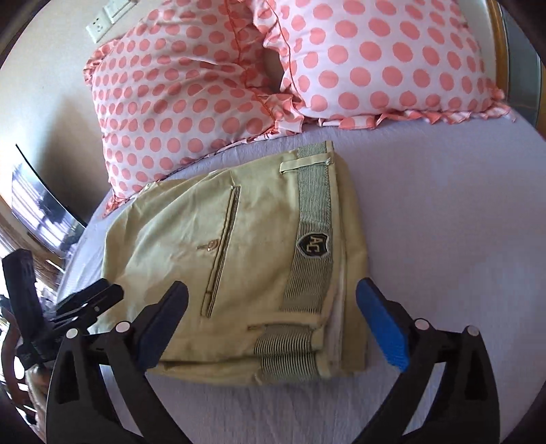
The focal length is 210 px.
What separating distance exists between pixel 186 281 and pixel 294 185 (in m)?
0.130

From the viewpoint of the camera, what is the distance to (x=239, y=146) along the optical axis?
333 mm

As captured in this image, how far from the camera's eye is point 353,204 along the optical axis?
162 millimetres

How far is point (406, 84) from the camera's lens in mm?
185

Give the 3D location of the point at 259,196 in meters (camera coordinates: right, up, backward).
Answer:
(-0.012, 0.025, -0.199)

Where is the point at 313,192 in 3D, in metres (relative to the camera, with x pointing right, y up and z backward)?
(0.034, 0.025, -0.174)

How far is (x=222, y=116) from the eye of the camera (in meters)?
0.306

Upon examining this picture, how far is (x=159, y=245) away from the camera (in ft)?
0.717

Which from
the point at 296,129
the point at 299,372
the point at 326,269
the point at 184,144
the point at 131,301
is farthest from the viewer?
the point at 184,144

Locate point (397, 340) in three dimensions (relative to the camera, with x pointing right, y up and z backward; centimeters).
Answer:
(4.9, -4.6, -6.2)

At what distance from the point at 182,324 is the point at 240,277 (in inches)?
2.47

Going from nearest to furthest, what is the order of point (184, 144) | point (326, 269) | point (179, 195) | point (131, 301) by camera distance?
point (326, 269) → point (131, 301) → point (179, 195) → point (184, 144)

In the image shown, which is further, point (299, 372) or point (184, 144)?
point (184, 144)

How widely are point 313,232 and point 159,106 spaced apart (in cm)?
35.8

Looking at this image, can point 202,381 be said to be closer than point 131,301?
Yes

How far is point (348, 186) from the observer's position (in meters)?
0.172

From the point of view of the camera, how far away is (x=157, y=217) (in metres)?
0.237

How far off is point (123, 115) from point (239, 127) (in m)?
0.269

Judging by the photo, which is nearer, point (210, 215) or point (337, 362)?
point (337, 362)

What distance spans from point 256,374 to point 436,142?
0.296m

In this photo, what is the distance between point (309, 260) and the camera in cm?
14.7

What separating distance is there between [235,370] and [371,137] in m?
0.279

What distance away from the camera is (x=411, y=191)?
166 millimetres
